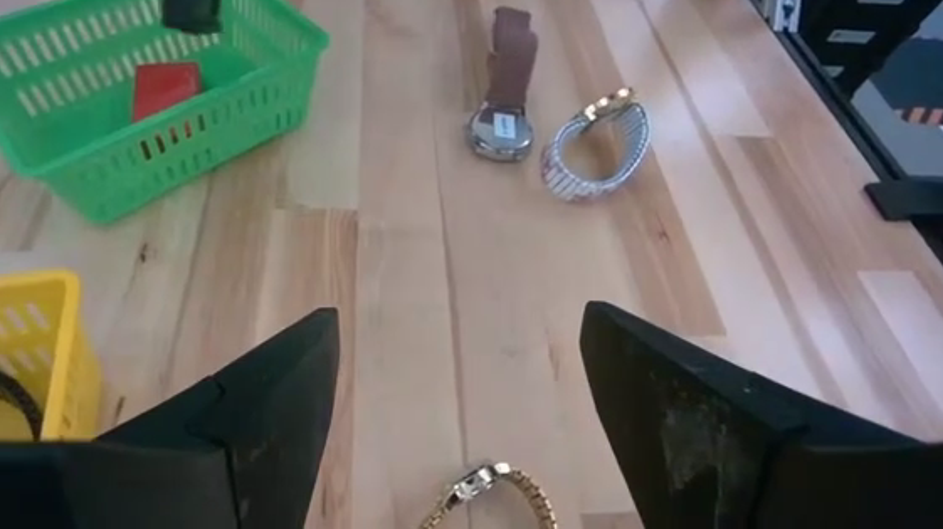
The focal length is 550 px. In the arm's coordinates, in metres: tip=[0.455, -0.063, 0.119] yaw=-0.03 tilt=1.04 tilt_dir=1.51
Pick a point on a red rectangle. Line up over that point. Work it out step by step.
Red rectangle: at (165, 89)
Where the gripper would land: (425, 491)
Offset right in the image: about -0.147 m
Offset up in the image: about 0.198 m
Image right, in the arm's axes = (cos(yaw), sin(yaw)) = (cos(-0.03), sin(-0.03)) = (1.000, -0.030)
Image up, in the arm's axes = (-sin(yaw), cos(yaw)) = (0.030, 1.000)
Move = offset right * image right + offset up * image up = -0.147 * (1.000, -0.030) + 0.198 * (0.030, 1.000) = (-0.141, 0.202) m
Target = tip + move = (0.455, -0.063) + (-0.141, 0.202) = (0.314, 0.139) m
Length of the move = sqrt((-0.141)^2 + 0.202^2) = 0.246 m
Lined up to begin with (within 0.02 m)? 0.246 >= 0.02, so no
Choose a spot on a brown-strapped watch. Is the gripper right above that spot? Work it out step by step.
Brown-strapped watch: at (501, 93)
Where the gripper would land: (425, 491)
Offset right in the image: about 0.045 m
Offset up in the image: about 0.212 m
Image right, in the arm's axes = (cos(yaw), sin(yaw)) = (cos(-0.03), sin(-0.03)) = (1.000, -0.030)
Image up, in the arm's axes = (-sin(yaw), cos(yaw)) = (0.030, 1.000)
Move = offset right * image right + offset up * image up = 0.045 * (1.000, -0.030) + 0.212 * (0.030, 1.000) = (0.051, 0.211) m
Target = tip + move = (0.455, -0.063) + (0.051, 0.211) = (0.506, 0.148) m
Length of the move = sqrt(0.051^2 + 0.211^2) = 0.217 m
Lined up (within 0.02 m)? 0.217 >= 0.02, so no
